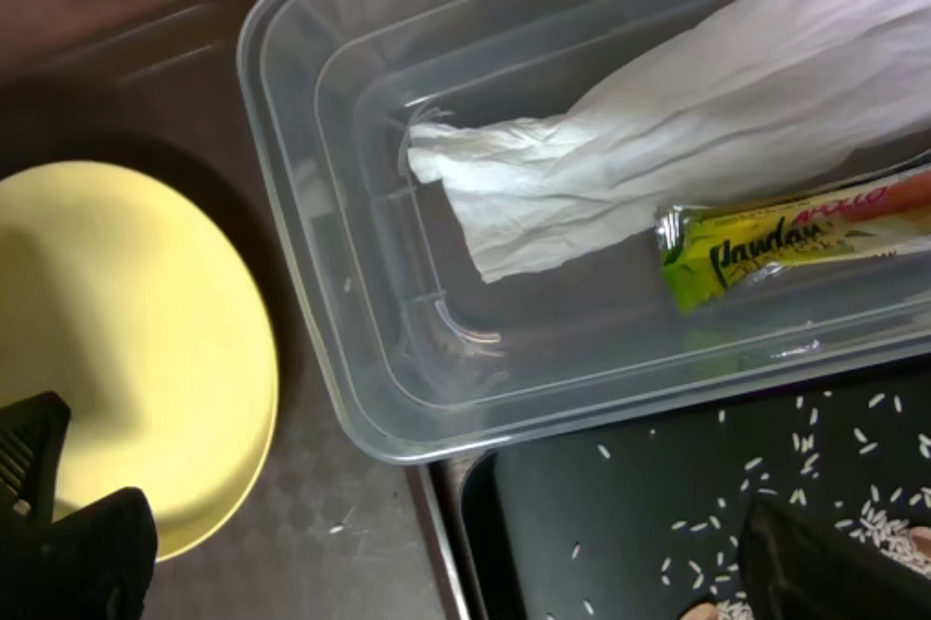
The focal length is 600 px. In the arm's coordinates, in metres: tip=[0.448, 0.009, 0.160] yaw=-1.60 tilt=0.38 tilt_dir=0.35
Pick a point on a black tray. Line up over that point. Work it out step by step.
Black tray: at (551, 496)
Going straight down, the gripper lands at: (476, 439)
Offset right in the image: about 0.025 m
Offset up in the image: about -0.051 m
Image right, in the arm's axes = (cos(yaw), sin(yaw)) = (cos(-1.60), sin(-1.60)) = (-0.029, -1.000)
Image up, in the arm's axes = (-sin(yaw), cos(yaw)) = (1.000, -0.029)
Move = offset right * image right + offset up * image up = 0.025 * (-0.029, -1.000) + (-0.051) * (1.000, -0.029) = (-0.052, -0.024) m
Target = tip + move = (0.448, 0.009) + (-0.052, -0.024) = (0.396, -0.015) m
Length of the move = sqrt((-0.052)^2 + (-0.024)^2) = 0.057 m
Lined up before the move (within 0.02 m)? 0.057 >= 0.02, so no
